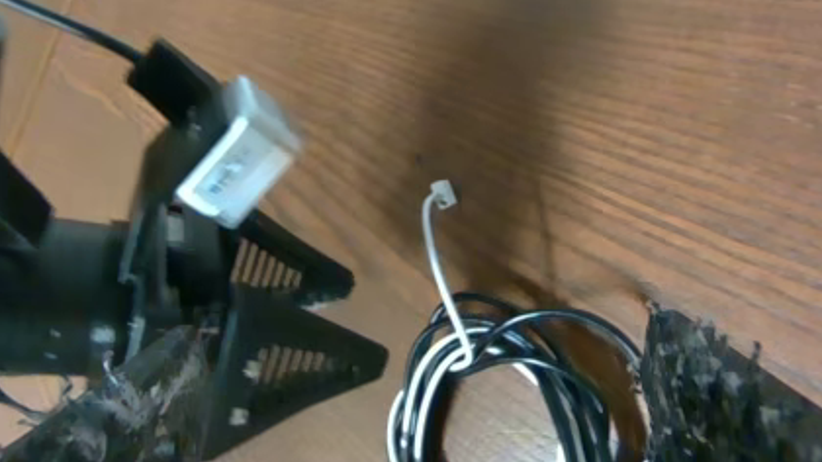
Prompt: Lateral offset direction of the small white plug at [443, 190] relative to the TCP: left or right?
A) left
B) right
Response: B)

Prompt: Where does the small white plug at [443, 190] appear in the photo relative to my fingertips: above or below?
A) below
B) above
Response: B)

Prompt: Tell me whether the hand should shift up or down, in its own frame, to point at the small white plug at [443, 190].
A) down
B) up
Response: A)

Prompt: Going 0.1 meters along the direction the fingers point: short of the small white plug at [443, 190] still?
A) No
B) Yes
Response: B)

